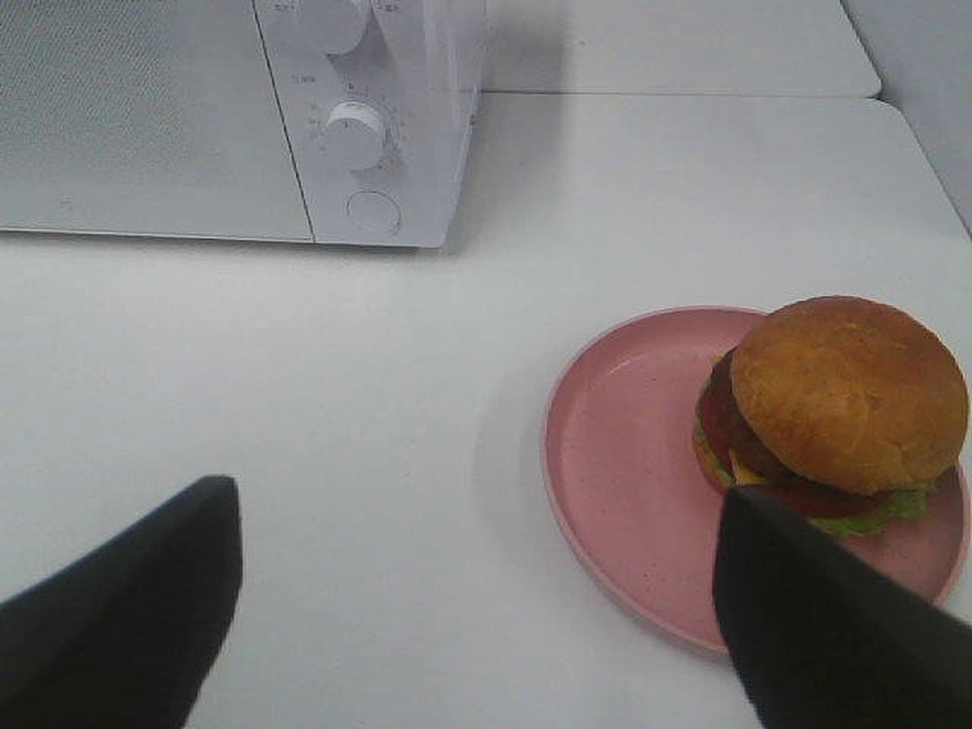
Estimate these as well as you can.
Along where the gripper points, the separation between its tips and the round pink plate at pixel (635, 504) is 24 centimetres.
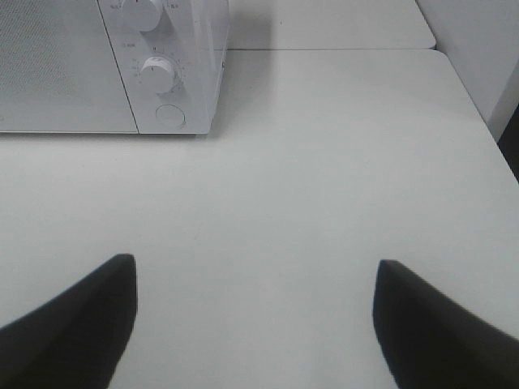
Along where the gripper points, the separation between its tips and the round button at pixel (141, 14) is 33 centimetres.
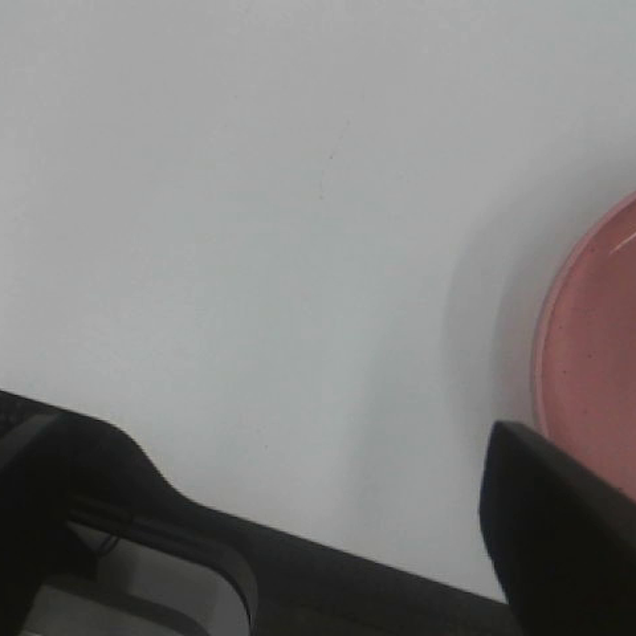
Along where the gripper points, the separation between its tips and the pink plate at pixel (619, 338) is 18 centimetres.
